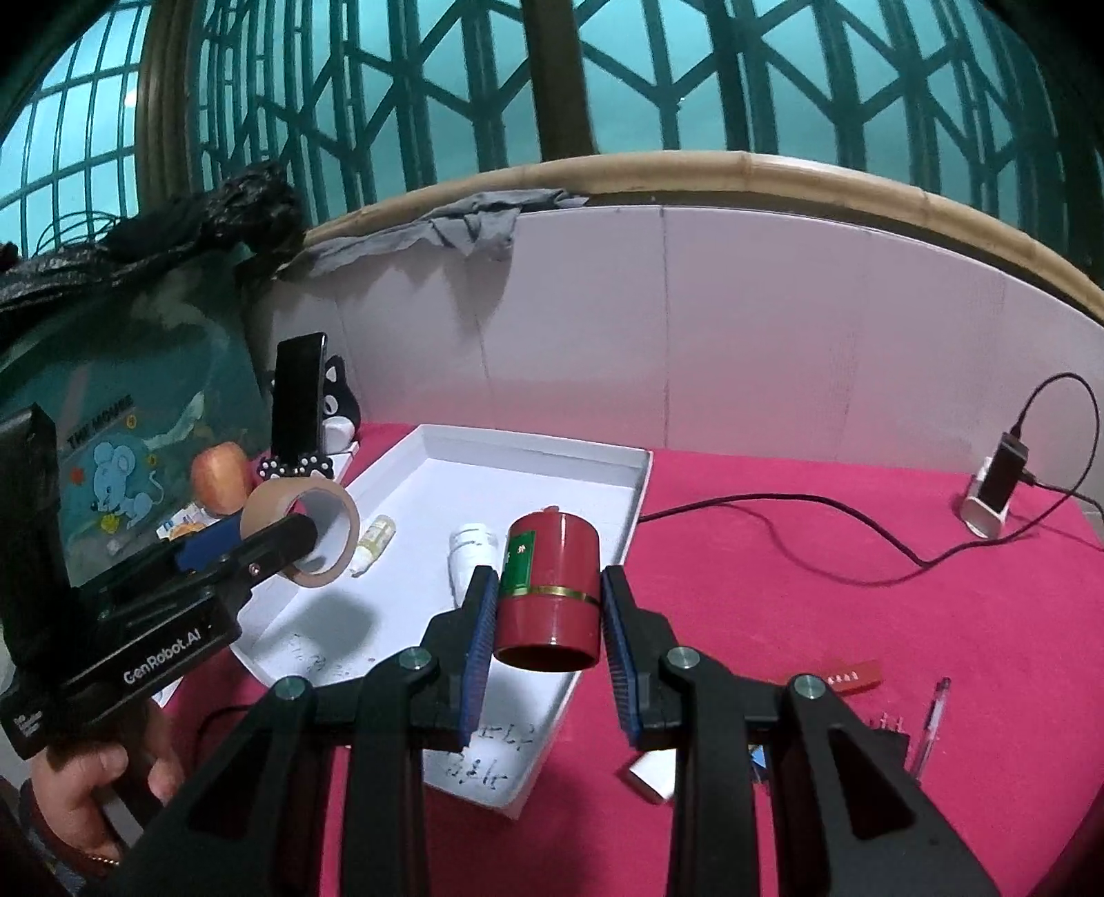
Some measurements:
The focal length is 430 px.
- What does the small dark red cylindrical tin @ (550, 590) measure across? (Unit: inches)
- Probably around 1.1in.
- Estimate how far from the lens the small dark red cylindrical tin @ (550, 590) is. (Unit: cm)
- It's about 10.6cm away.
